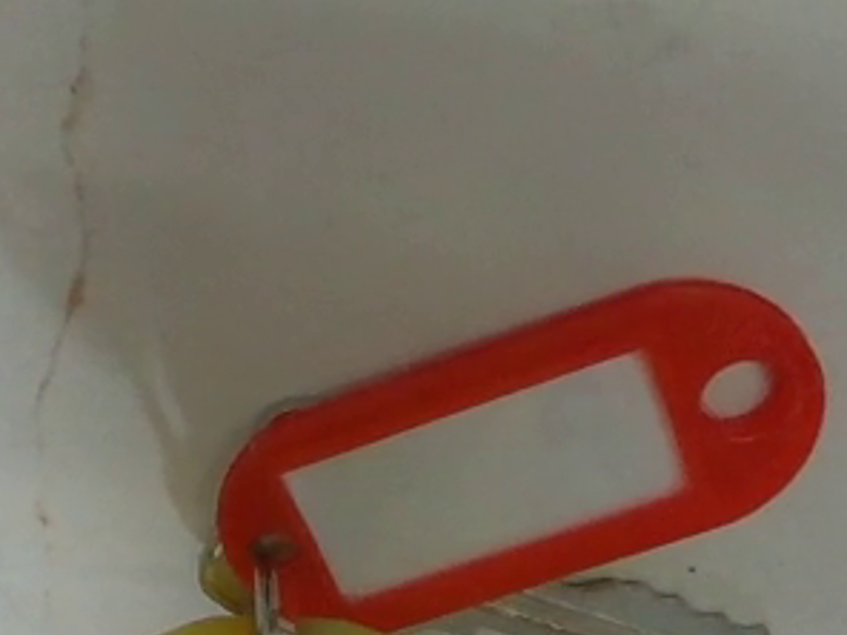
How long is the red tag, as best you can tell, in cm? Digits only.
5.0
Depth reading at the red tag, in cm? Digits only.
9.1
